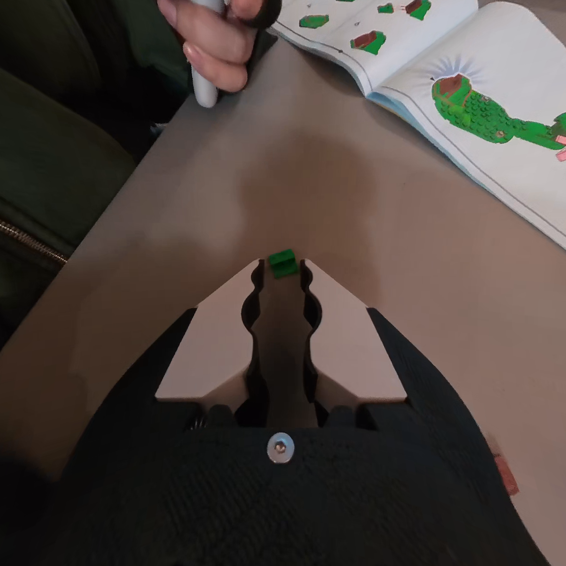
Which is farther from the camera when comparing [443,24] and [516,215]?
[443,24]

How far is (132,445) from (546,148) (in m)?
0.268

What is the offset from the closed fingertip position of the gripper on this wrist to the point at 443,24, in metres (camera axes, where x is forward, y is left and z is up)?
(0.036, -0.128, 0.192)

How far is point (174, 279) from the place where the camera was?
0.162 m

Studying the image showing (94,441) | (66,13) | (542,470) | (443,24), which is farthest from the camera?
(443,24)

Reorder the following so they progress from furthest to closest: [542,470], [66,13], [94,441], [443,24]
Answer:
[443,24]
[66,13]
[542,470]
[94,441]

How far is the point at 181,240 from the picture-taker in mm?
169

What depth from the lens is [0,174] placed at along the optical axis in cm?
13.0

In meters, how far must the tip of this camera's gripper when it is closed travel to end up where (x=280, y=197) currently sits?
0.051

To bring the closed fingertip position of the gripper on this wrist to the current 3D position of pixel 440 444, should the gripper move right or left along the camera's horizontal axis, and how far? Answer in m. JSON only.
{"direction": "right", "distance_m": 0.036}

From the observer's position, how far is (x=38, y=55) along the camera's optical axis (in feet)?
0.475

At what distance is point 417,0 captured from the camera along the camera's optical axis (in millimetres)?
191

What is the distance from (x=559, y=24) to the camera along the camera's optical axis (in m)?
0.186

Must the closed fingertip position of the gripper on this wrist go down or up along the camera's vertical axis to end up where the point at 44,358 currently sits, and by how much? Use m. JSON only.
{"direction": "down", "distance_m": 0.063}

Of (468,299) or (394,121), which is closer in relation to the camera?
(468,299)

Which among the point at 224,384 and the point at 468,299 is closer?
the point at 224,384

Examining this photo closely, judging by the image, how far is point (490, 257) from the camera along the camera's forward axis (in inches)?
5.78

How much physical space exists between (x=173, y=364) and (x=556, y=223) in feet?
0.739

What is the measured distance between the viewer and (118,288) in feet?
0.535

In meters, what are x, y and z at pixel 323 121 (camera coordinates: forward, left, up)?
(0.183, -0.031, 0.125)

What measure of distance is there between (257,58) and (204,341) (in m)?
0.223

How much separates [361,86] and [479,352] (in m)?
0.202

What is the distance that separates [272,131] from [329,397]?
0.631 feet

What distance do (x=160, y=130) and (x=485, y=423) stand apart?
1.051 ft

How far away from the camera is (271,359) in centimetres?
14.4

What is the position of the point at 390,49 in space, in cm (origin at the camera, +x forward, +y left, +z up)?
(18.2, -8.2, 17.8)

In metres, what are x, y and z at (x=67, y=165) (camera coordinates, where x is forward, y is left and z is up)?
(0.155, 0.140, 0.076)
